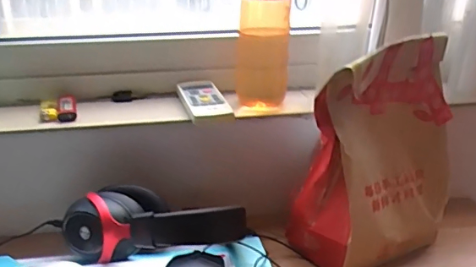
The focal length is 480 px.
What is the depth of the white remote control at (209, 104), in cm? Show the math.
Opposite edges: (176, 84), (234, 118)
Physical span across the line of sight ≈ 9.2 cm
Span in pixels = √((234 − 176)² + (118 − 84)²) = 67 px
Depth = focal length × physical span ÷ span in pixels = 480 × 9.2 ÷ 67 = 65.9 cm
